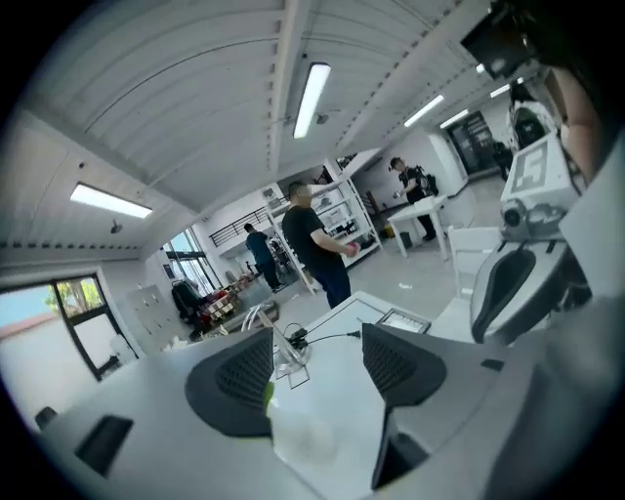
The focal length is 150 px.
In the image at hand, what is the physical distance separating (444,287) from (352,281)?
145.4 cm

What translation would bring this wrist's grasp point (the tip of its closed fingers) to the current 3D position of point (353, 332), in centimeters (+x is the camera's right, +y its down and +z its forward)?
(11.8, 21.5, 33.4)

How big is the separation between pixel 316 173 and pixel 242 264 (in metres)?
4.318

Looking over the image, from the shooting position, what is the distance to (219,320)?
3.106m

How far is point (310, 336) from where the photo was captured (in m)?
0.565

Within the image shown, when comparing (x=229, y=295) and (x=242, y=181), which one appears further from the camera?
(x=229, y=295)

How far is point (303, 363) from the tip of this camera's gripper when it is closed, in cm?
45.9

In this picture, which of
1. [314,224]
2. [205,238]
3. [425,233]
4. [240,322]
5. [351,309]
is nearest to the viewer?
[351,309]

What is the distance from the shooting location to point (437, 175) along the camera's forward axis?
10.906 feet

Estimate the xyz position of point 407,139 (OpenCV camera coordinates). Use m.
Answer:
(2.899, -3.528, 3.472)

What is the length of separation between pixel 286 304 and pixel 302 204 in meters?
2.502

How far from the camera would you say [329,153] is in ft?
10.997

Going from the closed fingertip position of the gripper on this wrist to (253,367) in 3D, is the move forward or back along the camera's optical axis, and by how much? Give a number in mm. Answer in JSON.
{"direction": "back", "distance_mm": 51}

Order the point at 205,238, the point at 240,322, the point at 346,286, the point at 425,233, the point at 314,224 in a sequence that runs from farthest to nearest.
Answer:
the point at 205,238 → the point at 240,322 → the point at 425,233 → the point at 346,286 → the point at 314,224

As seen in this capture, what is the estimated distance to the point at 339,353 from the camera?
1.361 feet

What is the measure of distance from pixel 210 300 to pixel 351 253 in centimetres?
407.7

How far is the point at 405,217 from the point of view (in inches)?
70.60

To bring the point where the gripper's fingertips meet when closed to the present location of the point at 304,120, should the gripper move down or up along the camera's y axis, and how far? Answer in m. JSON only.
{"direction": "up", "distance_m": 1.806}

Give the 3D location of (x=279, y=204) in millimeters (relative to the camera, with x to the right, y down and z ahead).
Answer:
(-702, -946, 2824)

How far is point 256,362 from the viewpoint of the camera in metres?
0.062

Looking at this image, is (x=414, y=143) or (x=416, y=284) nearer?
(x=416, y=284)

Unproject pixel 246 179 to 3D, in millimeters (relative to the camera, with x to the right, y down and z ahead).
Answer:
(-1485, -1581, 2843)

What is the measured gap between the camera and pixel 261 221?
5.309m

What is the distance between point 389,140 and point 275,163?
3.473 m

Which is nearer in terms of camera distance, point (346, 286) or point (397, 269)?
point (346, 286)

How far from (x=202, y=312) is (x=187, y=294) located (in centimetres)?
58.3

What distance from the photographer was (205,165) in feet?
5.799
